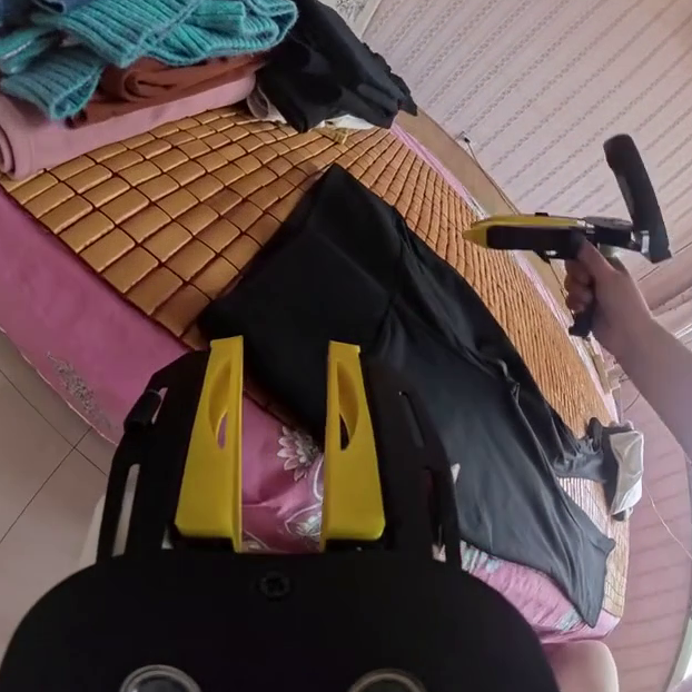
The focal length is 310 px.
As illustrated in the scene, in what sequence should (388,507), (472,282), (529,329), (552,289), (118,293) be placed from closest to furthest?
(388,507), (118,293), (472,282), (529,329), (552,289)

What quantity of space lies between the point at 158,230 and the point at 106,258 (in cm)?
5.7

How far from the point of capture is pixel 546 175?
5.785 ft

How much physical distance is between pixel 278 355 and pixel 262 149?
0.32 meters

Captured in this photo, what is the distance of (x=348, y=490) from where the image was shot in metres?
0.07

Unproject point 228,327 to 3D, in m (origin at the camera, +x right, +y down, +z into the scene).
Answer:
(-0.089, -0.014, 0.227)

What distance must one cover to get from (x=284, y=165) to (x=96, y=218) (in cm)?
27.9

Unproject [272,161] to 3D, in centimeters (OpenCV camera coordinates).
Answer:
(-9.4, -25.5, 38.1)

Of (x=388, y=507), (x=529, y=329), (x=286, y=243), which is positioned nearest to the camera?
(x=388, y=507)

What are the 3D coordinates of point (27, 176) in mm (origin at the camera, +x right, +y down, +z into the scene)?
(-277, -156, 156)

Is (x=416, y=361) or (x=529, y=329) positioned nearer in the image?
(x=416, y=361)

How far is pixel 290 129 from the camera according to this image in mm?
469

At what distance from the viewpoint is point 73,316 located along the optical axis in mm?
181

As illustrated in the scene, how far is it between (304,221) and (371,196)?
0.16 meters

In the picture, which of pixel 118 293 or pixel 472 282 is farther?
pixel 472 282

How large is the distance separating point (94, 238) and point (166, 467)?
0.757 ft

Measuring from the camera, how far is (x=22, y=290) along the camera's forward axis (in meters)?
0.16

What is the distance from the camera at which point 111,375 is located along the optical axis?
0.654ft

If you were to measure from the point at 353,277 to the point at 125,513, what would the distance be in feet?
1.03

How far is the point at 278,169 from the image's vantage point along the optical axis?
0.38 meters

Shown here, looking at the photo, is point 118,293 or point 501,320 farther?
point 501,320

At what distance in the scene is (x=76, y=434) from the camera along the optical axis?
20.33 inches

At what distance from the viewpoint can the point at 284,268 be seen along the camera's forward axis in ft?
0.94
